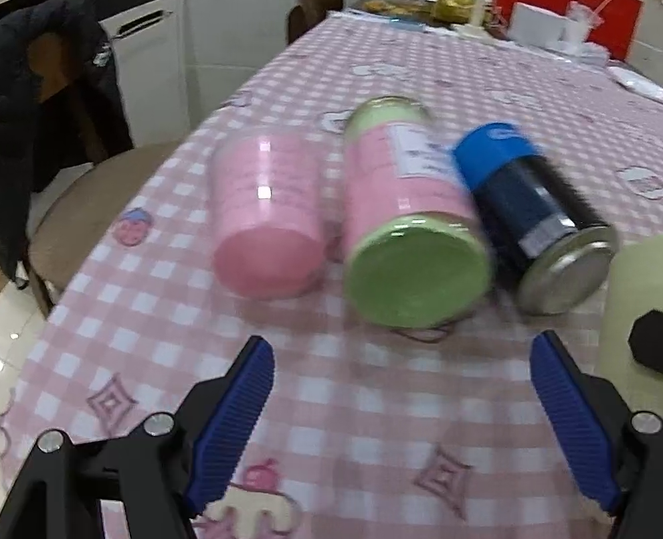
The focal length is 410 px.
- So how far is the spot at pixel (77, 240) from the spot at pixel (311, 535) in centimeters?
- ~76 cm
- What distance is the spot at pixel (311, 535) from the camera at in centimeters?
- ~13 cm
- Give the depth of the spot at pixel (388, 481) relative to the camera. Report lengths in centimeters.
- ~15 cm
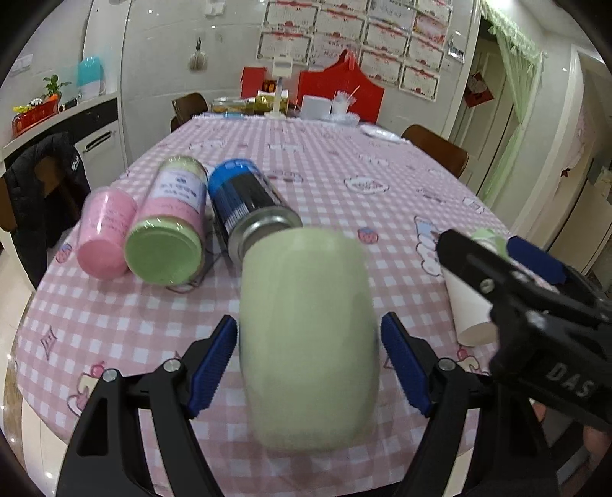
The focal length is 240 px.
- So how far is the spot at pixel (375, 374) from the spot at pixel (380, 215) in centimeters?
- ~25 cm
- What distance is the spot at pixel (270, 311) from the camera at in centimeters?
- ~10 cm
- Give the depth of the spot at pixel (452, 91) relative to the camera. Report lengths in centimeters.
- ~106 cm
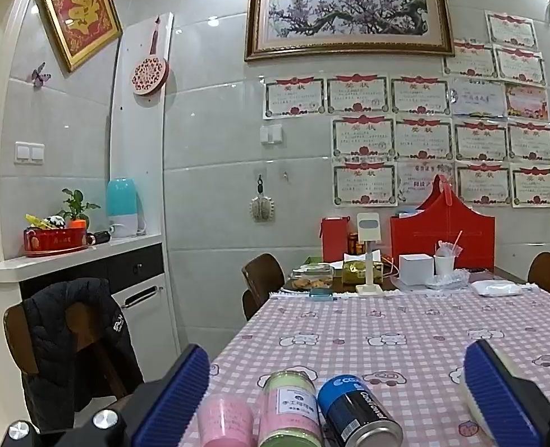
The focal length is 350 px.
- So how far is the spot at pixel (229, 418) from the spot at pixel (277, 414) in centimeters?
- ~6 cm
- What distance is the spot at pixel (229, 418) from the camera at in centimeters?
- ~33 cm
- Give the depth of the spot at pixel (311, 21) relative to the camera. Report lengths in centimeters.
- ~146 cm
